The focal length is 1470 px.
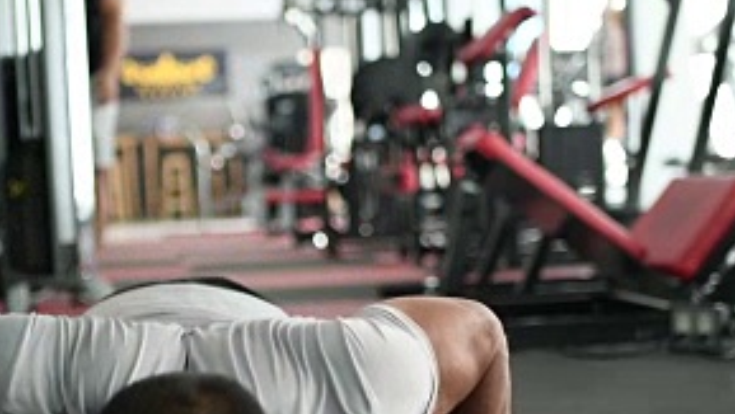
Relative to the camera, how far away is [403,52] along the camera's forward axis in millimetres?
7189

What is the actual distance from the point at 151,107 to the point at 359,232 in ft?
32.5

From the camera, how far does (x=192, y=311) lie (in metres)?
1.59

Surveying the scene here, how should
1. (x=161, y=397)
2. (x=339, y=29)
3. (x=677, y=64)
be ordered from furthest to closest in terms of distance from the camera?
(x=339, y=29) → (x=677, y=64) → (x=161, y=397)

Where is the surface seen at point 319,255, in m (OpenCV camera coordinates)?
(-0.29, 0.29, 8.81)

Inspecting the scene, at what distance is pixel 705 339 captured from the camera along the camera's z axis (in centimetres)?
402

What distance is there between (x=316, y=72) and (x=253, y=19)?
26.1 feet

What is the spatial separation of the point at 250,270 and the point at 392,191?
95 cm

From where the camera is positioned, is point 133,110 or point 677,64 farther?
point 133,110

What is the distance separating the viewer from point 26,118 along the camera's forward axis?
16.3 feet

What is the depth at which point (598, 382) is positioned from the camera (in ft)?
11.7

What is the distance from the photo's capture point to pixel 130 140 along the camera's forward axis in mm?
16653

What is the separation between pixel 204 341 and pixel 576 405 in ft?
6.58

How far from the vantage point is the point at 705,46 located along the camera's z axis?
767 centimetres

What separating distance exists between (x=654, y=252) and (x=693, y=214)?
0.48ft

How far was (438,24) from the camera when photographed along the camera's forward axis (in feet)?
21.7

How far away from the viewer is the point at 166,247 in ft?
33.4

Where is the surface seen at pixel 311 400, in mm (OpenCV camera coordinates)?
(-51, 177, 1336)

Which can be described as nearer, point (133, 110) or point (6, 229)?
point (6, 229)

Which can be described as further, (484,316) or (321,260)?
(321,260)

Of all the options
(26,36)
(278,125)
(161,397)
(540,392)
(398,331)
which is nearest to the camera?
(161,397)

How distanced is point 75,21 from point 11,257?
2.75 feet

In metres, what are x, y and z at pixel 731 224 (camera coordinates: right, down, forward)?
(0.94, 0.05, 3.86)
